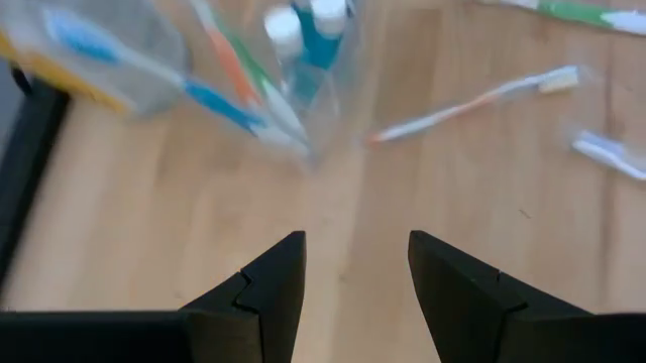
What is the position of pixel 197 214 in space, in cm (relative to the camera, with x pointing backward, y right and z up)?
(-28.8, -11.3, -2.6)

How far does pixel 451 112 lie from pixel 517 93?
0.06m

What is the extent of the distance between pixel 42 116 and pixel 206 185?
0.17 meters

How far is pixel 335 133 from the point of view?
288 mm

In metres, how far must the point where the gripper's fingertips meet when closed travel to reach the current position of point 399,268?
0.16

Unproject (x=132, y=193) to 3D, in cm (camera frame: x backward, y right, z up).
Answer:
(-29.9, -17.8, -0.8)

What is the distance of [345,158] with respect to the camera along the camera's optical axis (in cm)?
28.2

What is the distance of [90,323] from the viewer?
0.04m

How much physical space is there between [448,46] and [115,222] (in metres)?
0.34

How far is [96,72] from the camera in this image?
23.8 centimetres

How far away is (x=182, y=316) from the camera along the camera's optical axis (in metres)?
0.04

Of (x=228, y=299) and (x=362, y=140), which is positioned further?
(x=362, y=140)

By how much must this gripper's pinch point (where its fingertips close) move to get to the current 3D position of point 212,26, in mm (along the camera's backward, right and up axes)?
(-76, -75, 109)

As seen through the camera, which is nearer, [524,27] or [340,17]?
[340,17]

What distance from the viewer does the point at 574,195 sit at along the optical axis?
25.4 centimetres

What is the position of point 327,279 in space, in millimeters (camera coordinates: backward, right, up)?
(-263, 2, -77)

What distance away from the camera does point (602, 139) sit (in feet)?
0.85

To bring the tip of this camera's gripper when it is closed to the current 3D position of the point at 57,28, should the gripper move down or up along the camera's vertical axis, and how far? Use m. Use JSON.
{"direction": "up", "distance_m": 0.085}

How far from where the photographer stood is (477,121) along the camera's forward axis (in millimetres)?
275

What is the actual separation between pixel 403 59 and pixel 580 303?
0.784ft

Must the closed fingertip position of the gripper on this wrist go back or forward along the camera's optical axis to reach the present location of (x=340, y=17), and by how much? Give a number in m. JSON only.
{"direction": "forward", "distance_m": 0.097}

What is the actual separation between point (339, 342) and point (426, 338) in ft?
0.22

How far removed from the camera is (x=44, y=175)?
31.3 centimetres

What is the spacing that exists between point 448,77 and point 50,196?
0.39 m

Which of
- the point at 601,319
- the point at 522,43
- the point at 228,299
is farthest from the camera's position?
the point at 522,43

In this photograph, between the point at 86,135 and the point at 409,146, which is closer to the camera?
the point at 409,146

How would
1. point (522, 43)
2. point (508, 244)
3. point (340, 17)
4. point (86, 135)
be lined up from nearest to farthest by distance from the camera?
point (340, 17) → point (508, 244) → point (522, 43) → point (86, 135)
